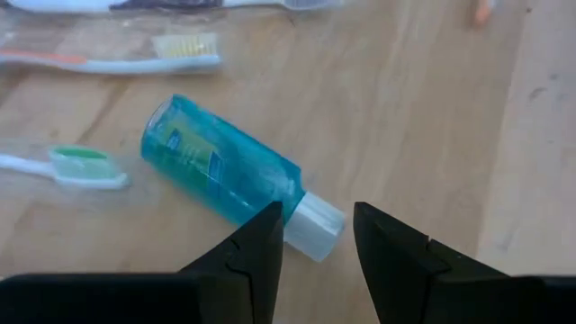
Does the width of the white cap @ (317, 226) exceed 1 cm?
yes
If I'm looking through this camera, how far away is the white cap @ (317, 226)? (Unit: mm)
approx. 113 mm
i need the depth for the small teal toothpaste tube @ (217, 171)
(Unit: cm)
approx. 11.8 cm
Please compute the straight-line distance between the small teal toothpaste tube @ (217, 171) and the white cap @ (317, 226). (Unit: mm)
approx. 46 mm
